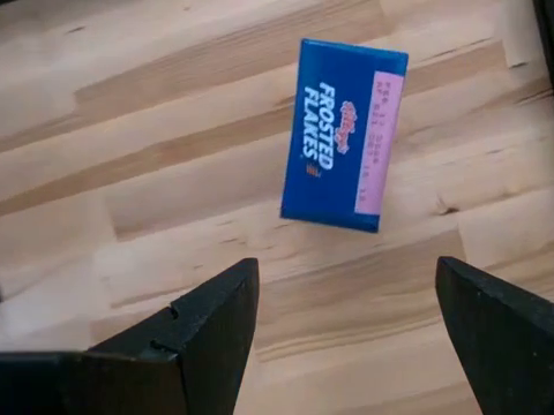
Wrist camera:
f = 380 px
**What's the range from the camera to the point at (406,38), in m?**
0.253 m

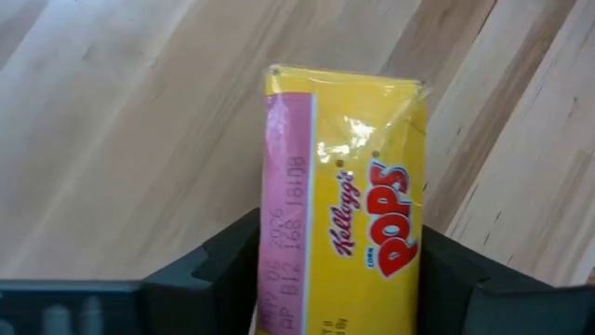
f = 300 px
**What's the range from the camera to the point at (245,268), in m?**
0.077 m

